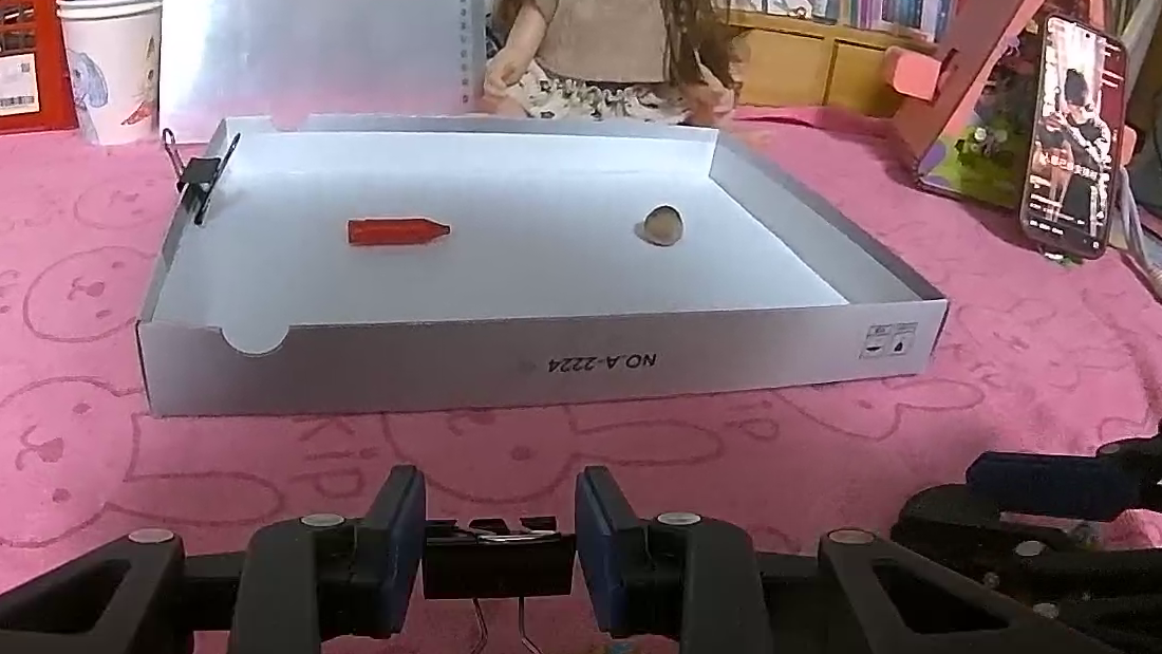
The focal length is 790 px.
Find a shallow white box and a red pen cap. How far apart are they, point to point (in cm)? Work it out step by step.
Shallow white box: at (542, 359), depth ≈ 25.1 cm
Red pen cap: at (396, 232), depth ≈ 34.8 cm
Difference across the image ≈ 7.7 cm
Depth difference = 34.8 - 25.1 = 9.7 cm
Total distance = √(difference across the image² + depth difference²) = √(7.7² + 9.7²) = 12.4 cm
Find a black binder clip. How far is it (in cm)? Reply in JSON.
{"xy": [500, 565], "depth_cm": 12.6}
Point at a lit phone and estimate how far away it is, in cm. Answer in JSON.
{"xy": [1075, 137], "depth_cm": 43.1}
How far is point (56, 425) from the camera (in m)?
0.222
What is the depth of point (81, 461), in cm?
21.0
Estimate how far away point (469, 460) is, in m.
0.234
